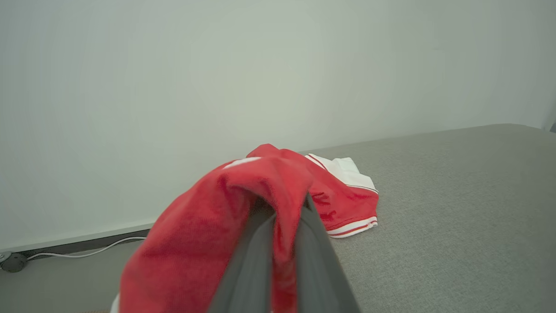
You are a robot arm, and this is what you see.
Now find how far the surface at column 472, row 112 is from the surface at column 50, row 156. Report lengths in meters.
1.339
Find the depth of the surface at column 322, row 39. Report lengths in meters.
0.582
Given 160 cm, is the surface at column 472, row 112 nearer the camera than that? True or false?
True.
